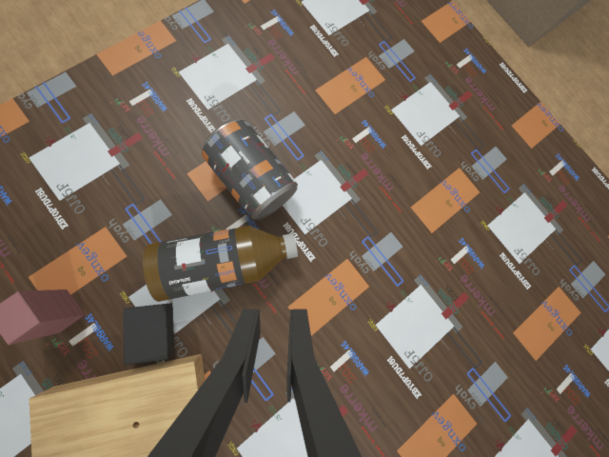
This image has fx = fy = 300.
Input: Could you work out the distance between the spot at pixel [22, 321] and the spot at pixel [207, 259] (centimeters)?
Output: 18 cm
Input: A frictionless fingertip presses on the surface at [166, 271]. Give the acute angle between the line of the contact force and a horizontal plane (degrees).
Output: 81 degrees
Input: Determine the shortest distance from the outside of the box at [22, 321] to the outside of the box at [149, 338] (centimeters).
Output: 6 cm
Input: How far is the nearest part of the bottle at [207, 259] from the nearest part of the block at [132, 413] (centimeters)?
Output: 7 cm
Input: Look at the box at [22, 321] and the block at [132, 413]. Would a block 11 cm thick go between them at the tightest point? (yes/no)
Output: no
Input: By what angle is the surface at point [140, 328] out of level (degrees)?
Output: 0 degrees
